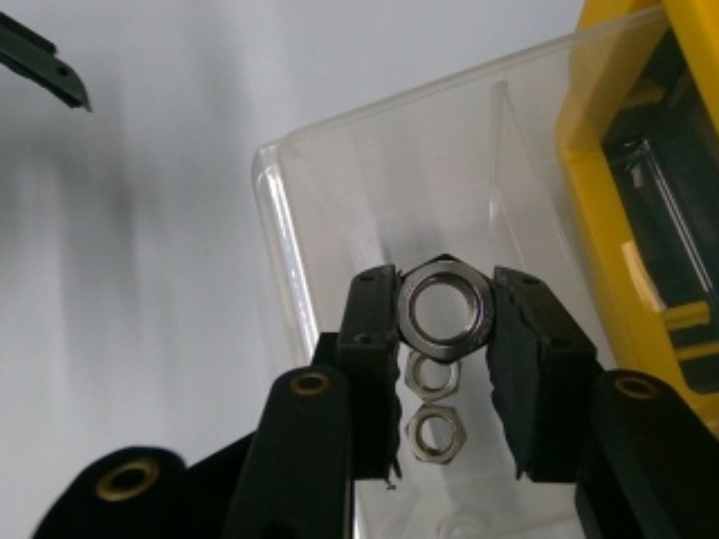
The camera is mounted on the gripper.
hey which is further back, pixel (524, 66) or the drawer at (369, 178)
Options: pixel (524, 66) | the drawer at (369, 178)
the drawer at (369, 178)
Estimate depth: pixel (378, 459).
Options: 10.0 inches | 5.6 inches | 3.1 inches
3.1 inches
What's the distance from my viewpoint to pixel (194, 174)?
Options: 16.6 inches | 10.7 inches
10.7 inches
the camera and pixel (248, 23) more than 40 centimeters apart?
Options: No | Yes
No
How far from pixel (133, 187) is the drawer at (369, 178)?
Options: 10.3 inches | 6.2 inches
6.2 inches
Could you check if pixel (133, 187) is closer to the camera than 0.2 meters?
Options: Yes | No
No
